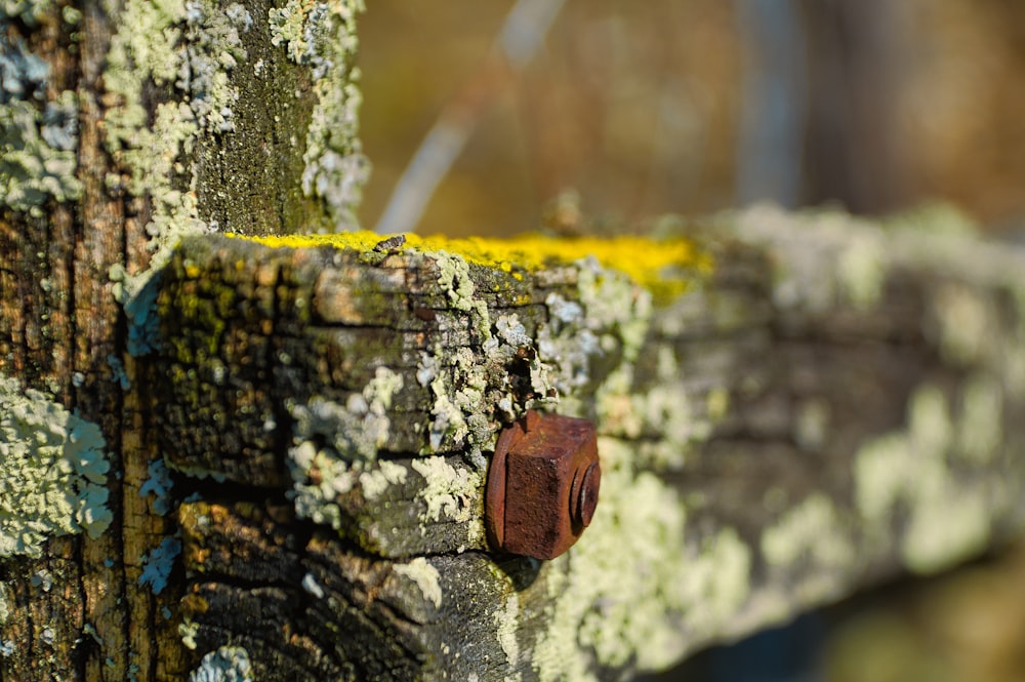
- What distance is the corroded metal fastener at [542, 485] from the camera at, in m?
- Its depth is about 0.240 m.
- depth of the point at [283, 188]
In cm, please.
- Somewhere near 25.3 cm.
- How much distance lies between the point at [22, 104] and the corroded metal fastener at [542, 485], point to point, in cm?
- It's about 11.3 cm.
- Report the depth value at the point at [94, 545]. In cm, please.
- 24.4 cm or so.
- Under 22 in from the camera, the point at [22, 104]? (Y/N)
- Y
